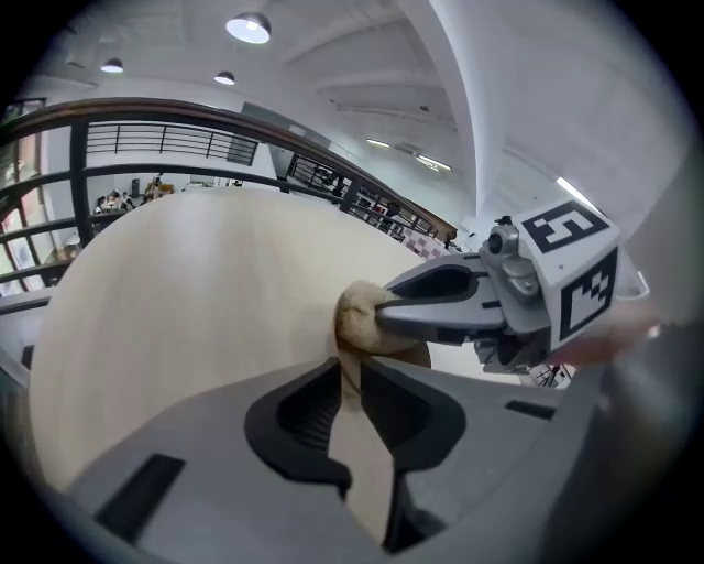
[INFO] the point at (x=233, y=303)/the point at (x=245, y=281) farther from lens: The point at (x=245, y=281)
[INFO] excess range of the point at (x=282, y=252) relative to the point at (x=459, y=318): 167 mm
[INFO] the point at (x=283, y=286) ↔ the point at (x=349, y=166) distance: 832 mm
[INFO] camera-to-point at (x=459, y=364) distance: 256 mm
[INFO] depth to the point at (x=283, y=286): 211 mm
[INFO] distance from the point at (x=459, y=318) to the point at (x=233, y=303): 208 mm
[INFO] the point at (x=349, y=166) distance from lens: 777 mm
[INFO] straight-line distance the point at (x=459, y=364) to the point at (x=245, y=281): 374 mm
